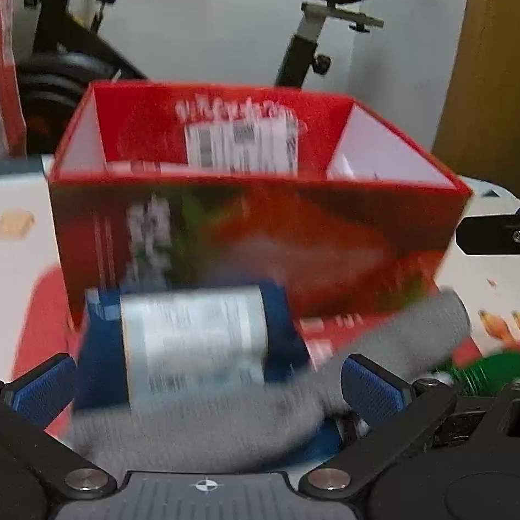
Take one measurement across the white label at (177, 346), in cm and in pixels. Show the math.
Physical span ≈ 9.1 cm
Edges: (124, 351), (266, 339)
Apparent span = √((266 − 124)² + (351 − 339)²) = 143 px
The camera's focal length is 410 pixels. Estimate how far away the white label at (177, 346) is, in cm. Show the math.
Depth = focal length × physical span / apparent span = 410 × 9.1 / 143 = 26.1 cm
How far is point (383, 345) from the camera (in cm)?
25.9
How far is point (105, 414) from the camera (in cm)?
21.3
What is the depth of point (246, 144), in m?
0.455
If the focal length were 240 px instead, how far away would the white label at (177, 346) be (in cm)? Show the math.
Depth = focal length × physical span / apparent span = 240 × 9.1 / 143 = 15.3 cm
